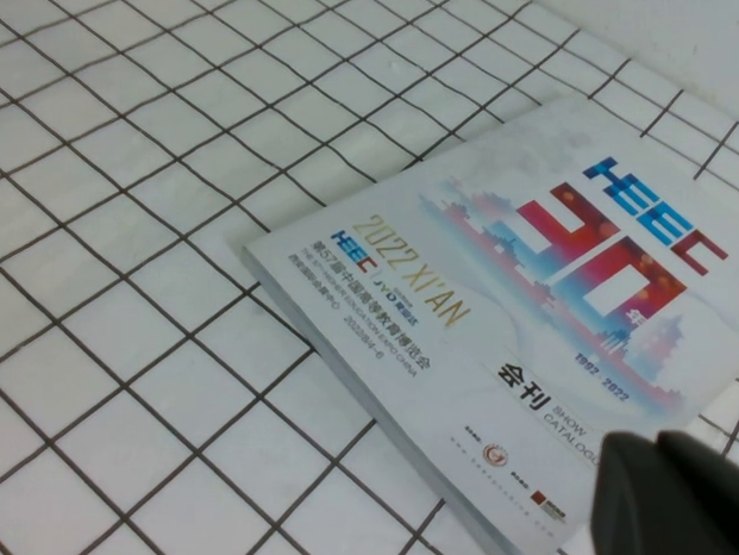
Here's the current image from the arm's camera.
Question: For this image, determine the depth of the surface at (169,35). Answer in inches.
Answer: 19.1

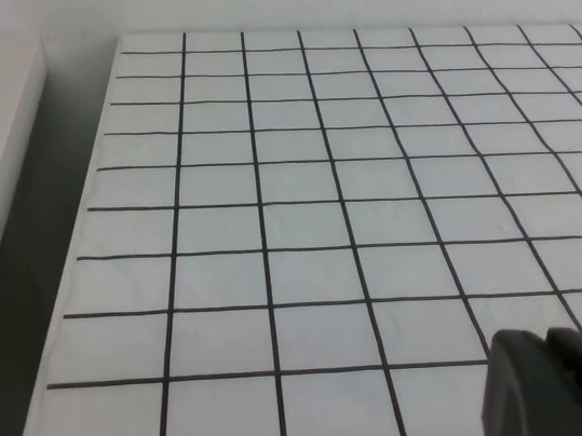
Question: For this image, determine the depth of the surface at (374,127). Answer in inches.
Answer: 18.6

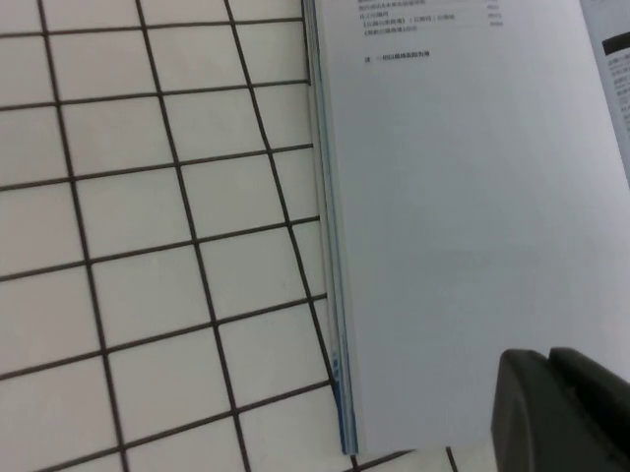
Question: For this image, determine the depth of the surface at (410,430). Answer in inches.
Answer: 12.5

